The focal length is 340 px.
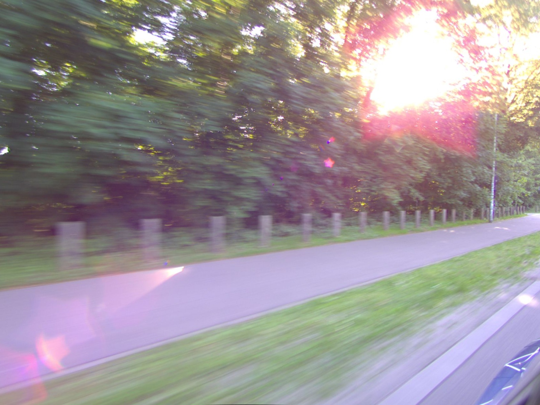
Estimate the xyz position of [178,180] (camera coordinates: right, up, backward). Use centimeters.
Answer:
(-249, 57, -895)

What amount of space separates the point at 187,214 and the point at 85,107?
4.01m

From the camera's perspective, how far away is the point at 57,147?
577 cm

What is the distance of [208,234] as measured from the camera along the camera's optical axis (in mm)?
8689

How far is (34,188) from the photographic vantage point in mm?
5969

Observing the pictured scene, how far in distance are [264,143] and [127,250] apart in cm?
477

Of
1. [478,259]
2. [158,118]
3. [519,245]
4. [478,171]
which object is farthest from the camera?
[478,171]

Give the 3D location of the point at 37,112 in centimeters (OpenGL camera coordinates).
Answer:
(-472, 177, -648)

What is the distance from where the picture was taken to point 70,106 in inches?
240

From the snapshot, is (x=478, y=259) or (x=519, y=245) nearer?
(x=478, y=259)

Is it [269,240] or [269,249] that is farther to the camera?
[269,240]

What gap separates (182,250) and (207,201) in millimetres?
2574

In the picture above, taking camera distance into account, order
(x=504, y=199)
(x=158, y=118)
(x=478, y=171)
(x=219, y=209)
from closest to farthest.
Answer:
(x=158, y=118), (x=219, y=209), (x=478, y=171), (x=504, y=199)

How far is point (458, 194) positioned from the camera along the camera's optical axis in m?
18.9

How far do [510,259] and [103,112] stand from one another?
9.79 metres

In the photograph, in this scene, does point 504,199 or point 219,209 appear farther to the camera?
point 504,199

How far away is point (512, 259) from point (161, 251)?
8.48 m

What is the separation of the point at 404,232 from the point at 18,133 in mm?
13271

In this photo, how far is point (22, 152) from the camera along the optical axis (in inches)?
210

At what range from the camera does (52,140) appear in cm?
533

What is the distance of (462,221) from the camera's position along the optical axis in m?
19.8

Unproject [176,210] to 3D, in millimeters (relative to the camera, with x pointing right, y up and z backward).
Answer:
(-2597, -205, -9056)

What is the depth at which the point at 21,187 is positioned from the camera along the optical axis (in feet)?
19.5
